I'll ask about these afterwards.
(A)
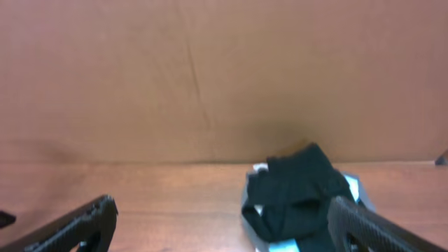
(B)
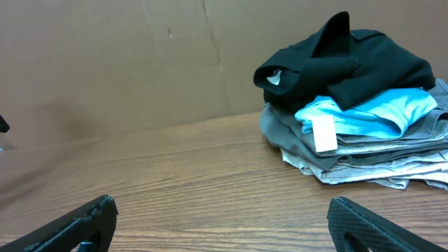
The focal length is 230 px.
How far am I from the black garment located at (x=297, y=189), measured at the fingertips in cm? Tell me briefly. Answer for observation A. Something like 39.0 centimeters.
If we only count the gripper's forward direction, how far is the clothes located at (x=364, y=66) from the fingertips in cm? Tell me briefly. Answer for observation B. Roughly 24.5 centimeters.
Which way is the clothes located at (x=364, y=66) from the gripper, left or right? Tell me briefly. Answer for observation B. From what I can see, right.
